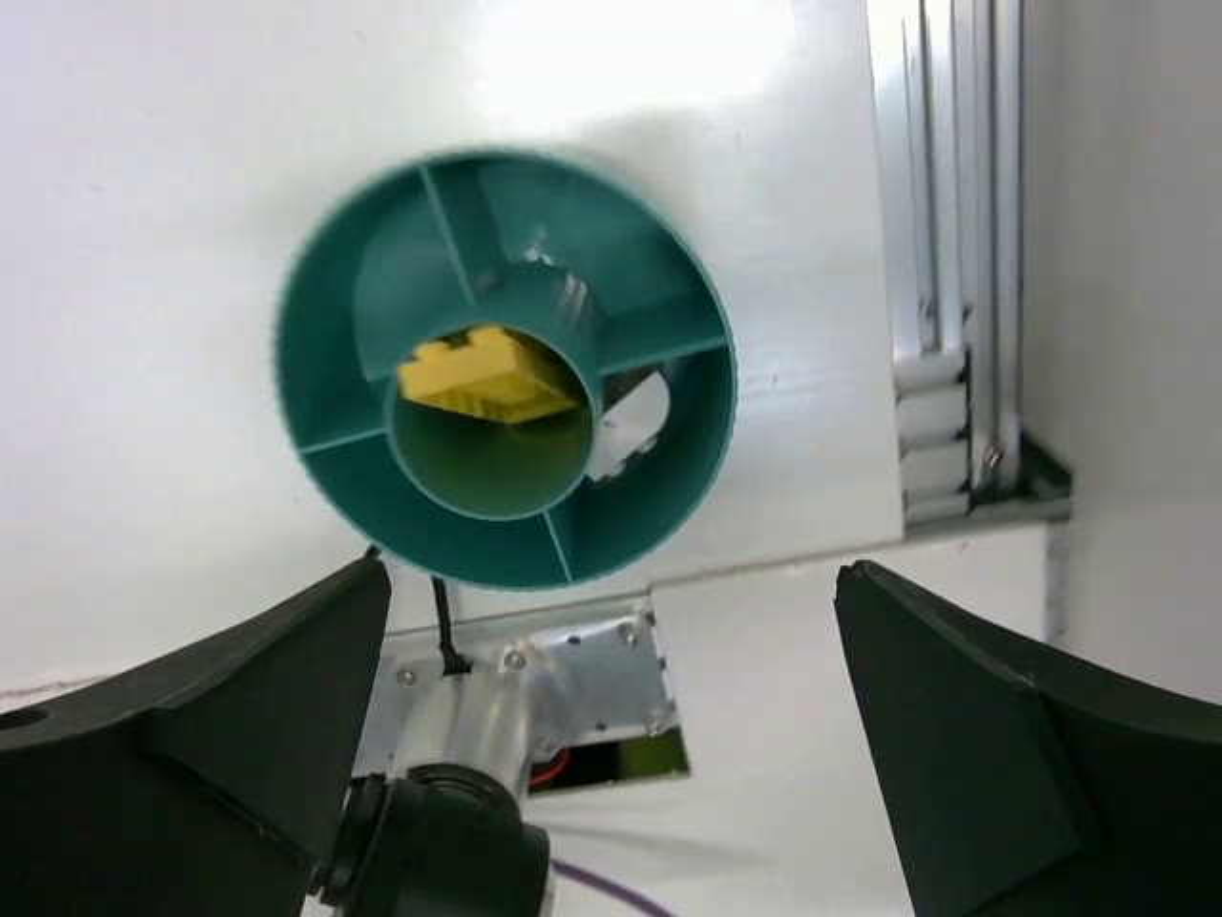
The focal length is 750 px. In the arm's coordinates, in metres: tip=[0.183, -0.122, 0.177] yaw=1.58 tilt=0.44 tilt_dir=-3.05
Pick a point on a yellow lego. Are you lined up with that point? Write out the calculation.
Yellow lego: pixel (493, 377)
Where the gripper would land: (628, 371)
Error right in the image ≈ -0.034 m
Error up in the image ≈ 0.021 m
Image right, in the arm's axes = (cos(yaw), sin(yaw)) = (cos(1.58), sin(1.58)) = (-0.009, 1.000)
Image up, in the arm's axes = (-sin(yaw), cos(yaw)) = (-1.000, -0.009)
Move = error right × image right + error up × image up = -0.034 × (-0.009, 1.000) + 0.021 × (-1.000, -0.009) = (-0.021, -0.034) m
Target = tip + move = (0.183, -0.122) + (-0.021, -0.034) = (0.162, -0.156) m
Length of the move = √((-0.021)² + (-0.034)²) = 0.040 m
Lined up (within 0.02 m)? 0.040 ≥ 0.02, so no
